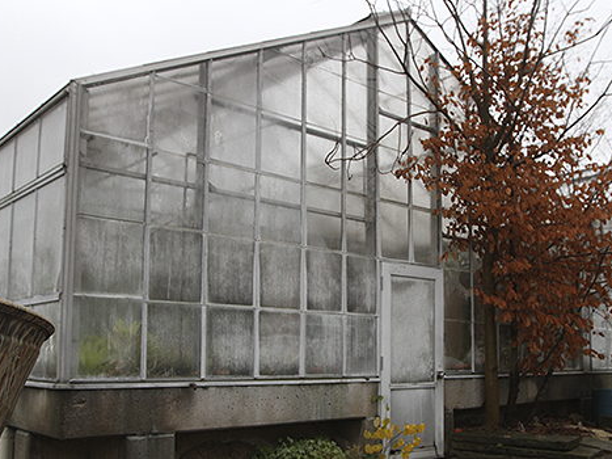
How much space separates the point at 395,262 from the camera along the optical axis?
9778 millimetres

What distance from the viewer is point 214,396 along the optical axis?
750 centimetres

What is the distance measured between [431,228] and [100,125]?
533cm

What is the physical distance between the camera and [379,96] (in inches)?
404

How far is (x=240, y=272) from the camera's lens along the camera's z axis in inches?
315

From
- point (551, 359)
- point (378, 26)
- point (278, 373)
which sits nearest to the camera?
point (278, 373)

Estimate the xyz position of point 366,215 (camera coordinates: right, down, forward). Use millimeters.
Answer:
(810, -185, 9579)

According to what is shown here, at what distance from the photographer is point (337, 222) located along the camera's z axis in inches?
361

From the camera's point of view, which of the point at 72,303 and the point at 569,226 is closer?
the point at 72,303

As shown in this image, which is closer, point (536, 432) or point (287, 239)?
point (287, 239)

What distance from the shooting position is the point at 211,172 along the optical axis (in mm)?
7897

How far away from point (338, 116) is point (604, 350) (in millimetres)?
8707

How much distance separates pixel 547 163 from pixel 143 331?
6.60 meters

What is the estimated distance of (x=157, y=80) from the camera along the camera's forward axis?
24.8 ft

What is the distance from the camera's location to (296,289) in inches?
336

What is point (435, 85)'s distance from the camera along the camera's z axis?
1055 centimetres

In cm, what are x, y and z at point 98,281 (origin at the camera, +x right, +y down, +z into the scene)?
(-200, 50, 690)

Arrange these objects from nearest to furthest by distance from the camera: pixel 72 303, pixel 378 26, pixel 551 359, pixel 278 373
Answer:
1. pixel 72 303
2. pixel 278 373
3. pixel 378 26
4. pixel 551 359

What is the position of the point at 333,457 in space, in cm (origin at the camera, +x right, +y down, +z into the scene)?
(32, 260, 817)

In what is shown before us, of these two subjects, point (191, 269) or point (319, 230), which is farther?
point (319, 230)

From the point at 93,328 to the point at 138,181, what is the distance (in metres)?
1.53

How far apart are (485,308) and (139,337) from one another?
5.97m

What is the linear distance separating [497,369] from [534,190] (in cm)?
279
